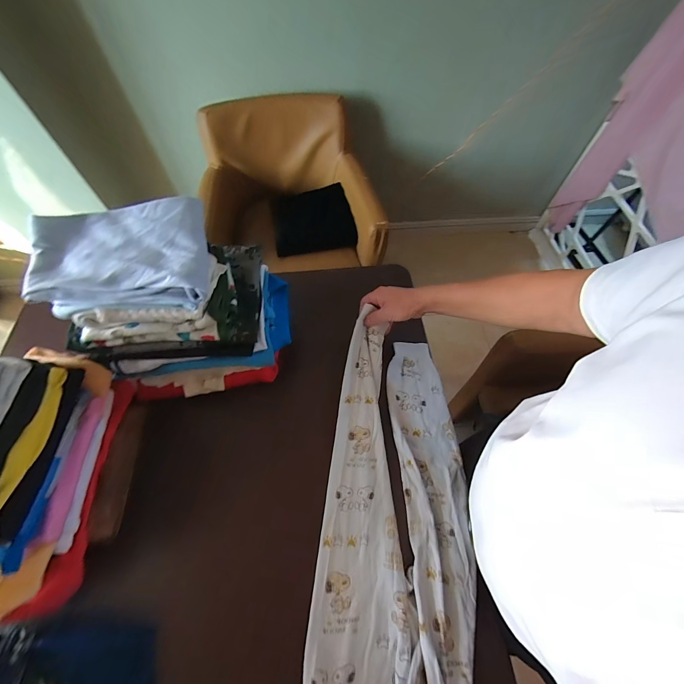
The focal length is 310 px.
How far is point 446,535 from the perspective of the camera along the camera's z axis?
540 mm

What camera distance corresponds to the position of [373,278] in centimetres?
83.0

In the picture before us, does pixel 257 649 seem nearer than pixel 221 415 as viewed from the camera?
Yes

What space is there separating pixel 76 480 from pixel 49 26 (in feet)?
4.73

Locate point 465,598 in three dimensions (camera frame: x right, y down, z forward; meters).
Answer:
(0.196, 0.407, 0.496)

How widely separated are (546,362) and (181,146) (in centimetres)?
190.2

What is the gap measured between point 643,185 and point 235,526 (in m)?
2.12

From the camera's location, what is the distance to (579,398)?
26.3cm

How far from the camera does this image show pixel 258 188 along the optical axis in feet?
4.18

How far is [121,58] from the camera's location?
1.17 metres

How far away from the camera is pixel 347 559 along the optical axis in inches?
20.95

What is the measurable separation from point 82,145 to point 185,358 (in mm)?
1524

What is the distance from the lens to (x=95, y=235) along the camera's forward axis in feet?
1.47

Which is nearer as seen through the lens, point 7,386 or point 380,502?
point 7,386

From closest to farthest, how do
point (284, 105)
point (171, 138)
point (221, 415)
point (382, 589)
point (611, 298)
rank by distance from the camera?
point (611, 298), point (382, 589), point (221, 415), point (284, 105), point (171, 138)

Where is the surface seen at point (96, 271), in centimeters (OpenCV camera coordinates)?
(-32.9, -9.4, 42.0)

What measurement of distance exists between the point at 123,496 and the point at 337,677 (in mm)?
442

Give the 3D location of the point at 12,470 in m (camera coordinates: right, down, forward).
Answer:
(-0.408, 0.159, 0.388)

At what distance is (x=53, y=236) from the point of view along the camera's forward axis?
0.44 m

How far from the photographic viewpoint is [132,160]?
1.56m

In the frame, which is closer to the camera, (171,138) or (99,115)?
(99,115)

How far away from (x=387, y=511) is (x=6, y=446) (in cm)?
55.3

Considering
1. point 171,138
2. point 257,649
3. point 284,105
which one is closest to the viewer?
point 257,649
